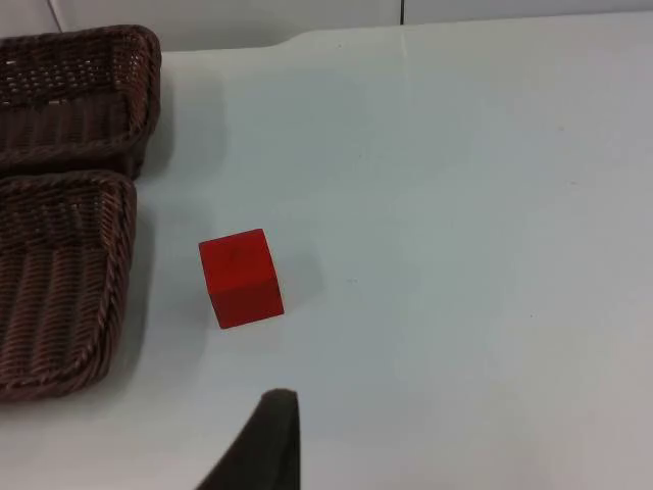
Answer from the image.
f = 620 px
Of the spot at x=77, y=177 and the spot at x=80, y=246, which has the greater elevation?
spot at x=77, y=177
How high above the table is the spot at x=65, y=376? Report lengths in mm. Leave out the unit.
60
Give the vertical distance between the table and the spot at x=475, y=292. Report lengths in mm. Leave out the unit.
0
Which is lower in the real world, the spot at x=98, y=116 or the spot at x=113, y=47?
spot at x=98, y=116
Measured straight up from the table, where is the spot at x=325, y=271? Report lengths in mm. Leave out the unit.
0
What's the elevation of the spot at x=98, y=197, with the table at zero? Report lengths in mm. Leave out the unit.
53
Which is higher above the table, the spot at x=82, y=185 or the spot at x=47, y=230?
spot at x=82, y=185
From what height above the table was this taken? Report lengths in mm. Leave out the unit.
385
